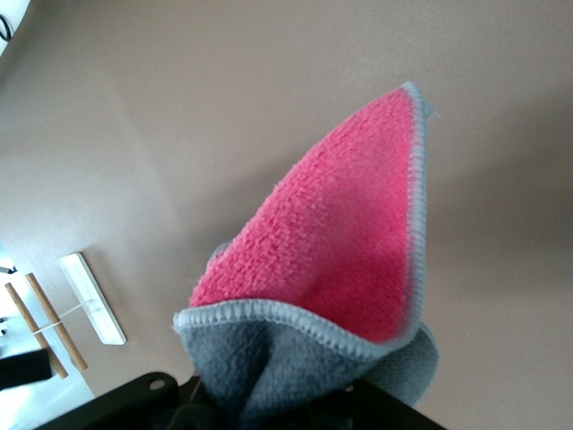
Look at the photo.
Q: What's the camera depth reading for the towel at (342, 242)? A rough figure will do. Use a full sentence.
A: The towel at (342, 242) appears at a camera distance of 118 millimeters.
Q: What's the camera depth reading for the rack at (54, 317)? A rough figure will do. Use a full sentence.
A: The rack at (54, 317) appears at a camera distance of 818 millimeters.
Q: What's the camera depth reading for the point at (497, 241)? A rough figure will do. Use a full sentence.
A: The point at (497, 241) appears at a camera distance of 346 millimeters.
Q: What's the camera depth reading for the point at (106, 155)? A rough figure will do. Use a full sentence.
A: The point at (106, 155) appears at a camera distance of 627 millimeters.
